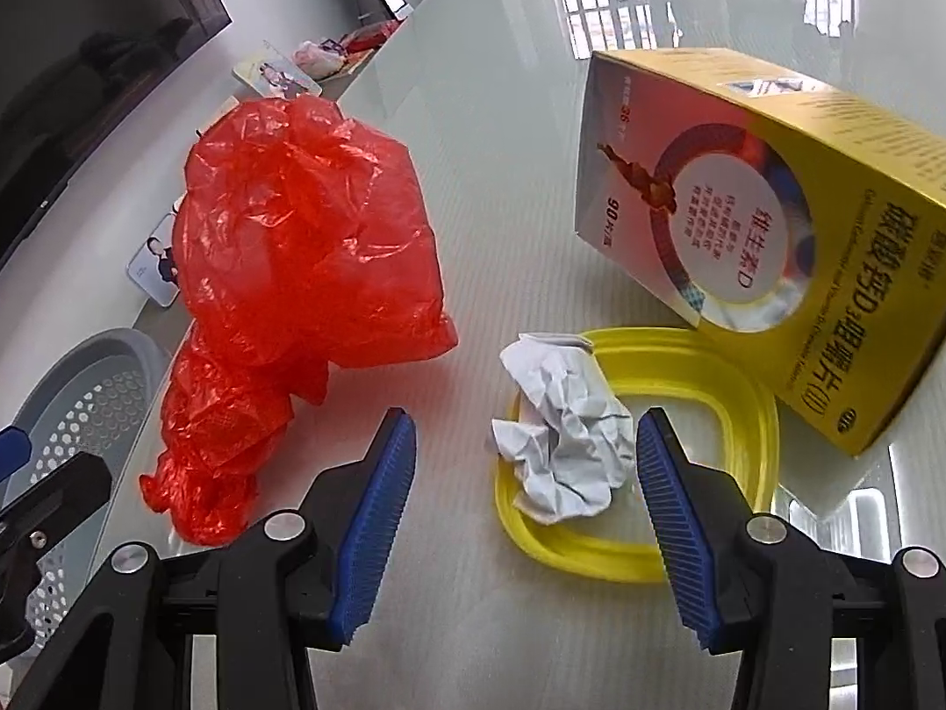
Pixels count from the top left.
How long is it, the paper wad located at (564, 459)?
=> roughly 5.2cm
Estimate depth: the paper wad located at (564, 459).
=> roughly 12.9cm
